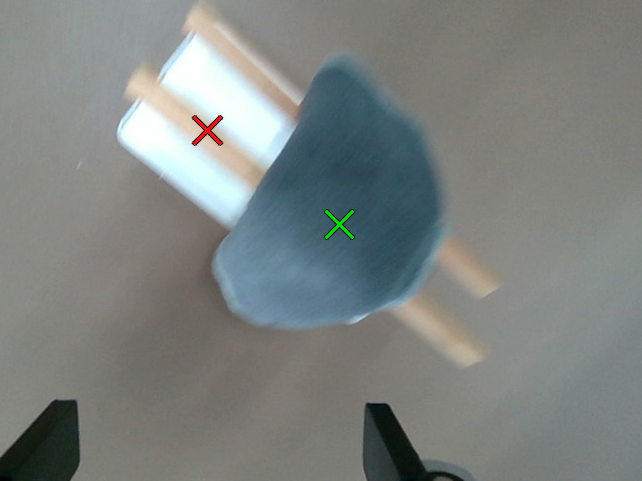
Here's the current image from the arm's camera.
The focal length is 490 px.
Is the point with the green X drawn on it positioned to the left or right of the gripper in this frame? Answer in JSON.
{"result": "right"}
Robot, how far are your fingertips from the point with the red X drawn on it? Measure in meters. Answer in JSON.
{"result_m": 0.170}
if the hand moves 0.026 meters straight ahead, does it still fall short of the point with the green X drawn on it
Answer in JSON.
{"result": true}
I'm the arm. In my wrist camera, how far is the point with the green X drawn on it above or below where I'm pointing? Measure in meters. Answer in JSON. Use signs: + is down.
{"down_m": -0.061}
